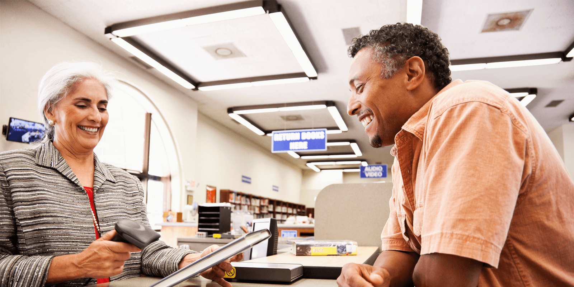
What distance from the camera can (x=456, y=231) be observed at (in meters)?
0.61

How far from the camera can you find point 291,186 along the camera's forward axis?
16359mm

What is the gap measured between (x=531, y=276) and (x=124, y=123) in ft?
22.7

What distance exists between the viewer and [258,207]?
1259cm

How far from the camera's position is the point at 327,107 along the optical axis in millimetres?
8383

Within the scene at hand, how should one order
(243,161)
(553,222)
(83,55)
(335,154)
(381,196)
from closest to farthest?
1. (553,222)
2. (381,196)
3. (83,55)
4. (243,161)
5. (335,154)

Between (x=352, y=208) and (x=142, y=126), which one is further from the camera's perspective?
(x=142, y=126)

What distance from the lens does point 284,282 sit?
1.01 metres

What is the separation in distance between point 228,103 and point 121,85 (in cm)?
274

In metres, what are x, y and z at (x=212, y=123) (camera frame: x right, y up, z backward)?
(-1.96, 0.53, -9.83)

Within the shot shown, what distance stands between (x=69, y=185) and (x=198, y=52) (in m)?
4.83

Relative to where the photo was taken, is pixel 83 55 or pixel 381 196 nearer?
pixel 381 196

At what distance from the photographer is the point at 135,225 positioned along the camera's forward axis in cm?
83

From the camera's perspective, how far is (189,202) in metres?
8.03

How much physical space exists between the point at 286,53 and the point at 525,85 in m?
4.69

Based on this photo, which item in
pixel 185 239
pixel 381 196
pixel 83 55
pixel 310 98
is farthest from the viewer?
pixel 310 98

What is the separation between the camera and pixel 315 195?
17.7 meters

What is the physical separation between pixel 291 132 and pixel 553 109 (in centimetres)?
599

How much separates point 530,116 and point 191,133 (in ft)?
25.8

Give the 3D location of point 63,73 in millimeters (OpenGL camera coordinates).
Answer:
(-877, 274, -1473)

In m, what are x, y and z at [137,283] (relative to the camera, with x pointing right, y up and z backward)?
(-0.44, -0.41, -1.10)

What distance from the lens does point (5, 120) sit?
4270 millimetres
